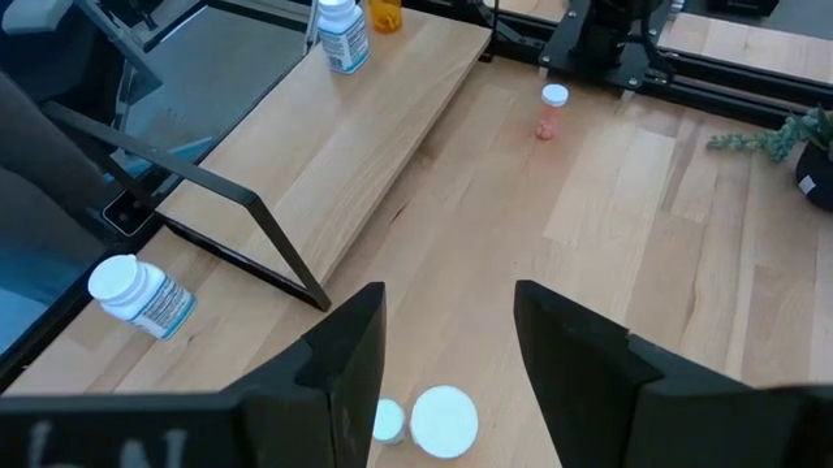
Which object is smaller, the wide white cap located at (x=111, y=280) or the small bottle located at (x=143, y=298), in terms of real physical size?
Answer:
wide white cap
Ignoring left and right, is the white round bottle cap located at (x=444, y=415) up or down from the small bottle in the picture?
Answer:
down
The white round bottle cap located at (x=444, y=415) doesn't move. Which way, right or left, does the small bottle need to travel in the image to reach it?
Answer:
right
